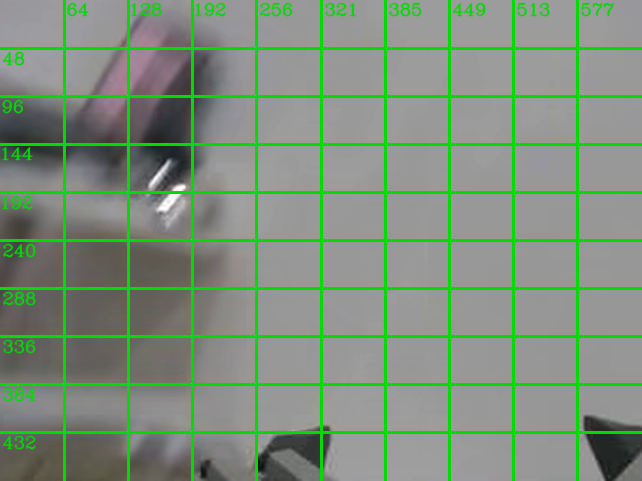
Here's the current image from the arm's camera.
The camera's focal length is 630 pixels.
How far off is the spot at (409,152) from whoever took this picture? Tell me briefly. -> The depth of the spot at (409,152) is 0.728 metres.
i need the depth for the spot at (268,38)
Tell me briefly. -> The camera is separated from the spot at (268,38) by 1.011 metres.
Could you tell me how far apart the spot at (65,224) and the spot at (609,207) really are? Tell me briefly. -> The straight-line distance between the spot at (65,224) and the spot at (609,207) is 0.930 metres.
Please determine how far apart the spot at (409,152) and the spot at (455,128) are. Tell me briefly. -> The 3D distance between the spot at (409,152) and the spot at (455,128) comes to 0.064 metres.
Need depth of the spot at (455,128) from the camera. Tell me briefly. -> The depth of the spot at (455,128) is 0.689 metres.
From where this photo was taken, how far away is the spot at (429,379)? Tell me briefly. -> From the lens, the spot at (429,379) is about 0.624 metres away.
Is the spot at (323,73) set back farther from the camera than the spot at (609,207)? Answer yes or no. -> yes
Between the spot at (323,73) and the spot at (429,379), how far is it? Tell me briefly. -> The spot at (429,379) and the spot at (323,73) are 0.466 metres apart.
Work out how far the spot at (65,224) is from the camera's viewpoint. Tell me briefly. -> From where the picture was taken, the spot at (65,224) is about 1.169 metres away.
